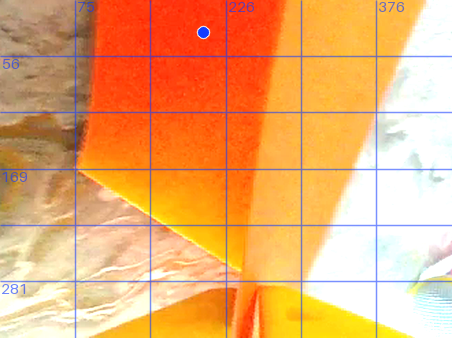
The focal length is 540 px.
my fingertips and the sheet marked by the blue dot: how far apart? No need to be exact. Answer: Around 5 cm.
